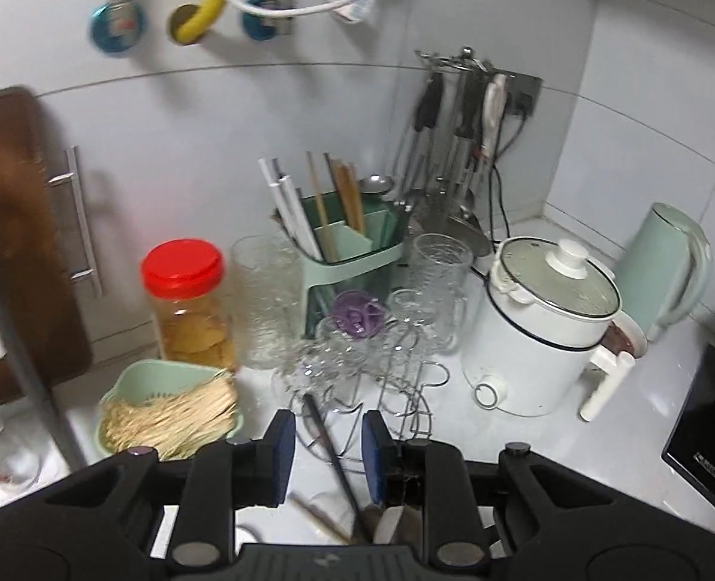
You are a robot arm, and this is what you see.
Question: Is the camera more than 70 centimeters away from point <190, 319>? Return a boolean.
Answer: false

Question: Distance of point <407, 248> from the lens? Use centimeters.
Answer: about 61.6 centimeters

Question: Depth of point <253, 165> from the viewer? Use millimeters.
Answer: about 525 millimeters

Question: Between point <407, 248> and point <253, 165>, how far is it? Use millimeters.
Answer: about 235 millimeters

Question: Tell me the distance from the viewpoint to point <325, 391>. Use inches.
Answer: about 18.6 inches

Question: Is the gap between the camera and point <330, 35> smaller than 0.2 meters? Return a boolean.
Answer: false

